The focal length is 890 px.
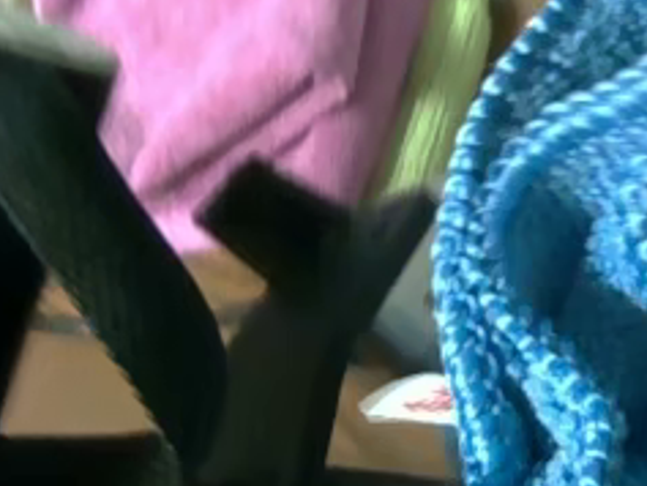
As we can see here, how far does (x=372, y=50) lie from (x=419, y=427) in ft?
0.467

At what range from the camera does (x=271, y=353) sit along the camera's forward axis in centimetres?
18.1

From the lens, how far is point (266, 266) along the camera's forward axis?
198 mm

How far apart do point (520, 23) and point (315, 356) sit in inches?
9.58

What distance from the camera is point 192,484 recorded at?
0.546ft

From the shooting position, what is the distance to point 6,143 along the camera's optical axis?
111mm

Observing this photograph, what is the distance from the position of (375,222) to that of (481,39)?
0.201m

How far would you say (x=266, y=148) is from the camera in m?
0.346

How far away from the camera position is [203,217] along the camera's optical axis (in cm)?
20.9

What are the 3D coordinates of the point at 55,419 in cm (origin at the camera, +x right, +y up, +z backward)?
(-11.8, -8.1, -44.2)

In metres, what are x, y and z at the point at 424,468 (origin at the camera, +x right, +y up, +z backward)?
(0.033, -0.072, -0.284)

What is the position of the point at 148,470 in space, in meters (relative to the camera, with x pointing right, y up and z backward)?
(-0.029, -0.040, -0.163)

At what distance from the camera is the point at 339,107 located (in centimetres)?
33.1

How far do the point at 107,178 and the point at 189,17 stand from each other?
283 millimetres

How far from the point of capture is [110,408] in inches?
16.41

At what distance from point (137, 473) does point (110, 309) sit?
59 mm

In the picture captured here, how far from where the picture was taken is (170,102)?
36.7cm
